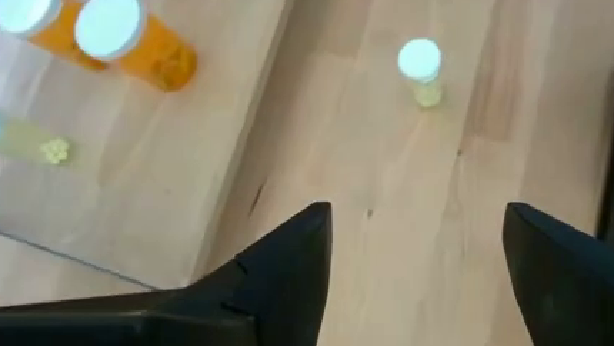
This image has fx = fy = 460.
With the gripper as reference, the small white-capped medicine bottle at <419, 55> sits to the right.
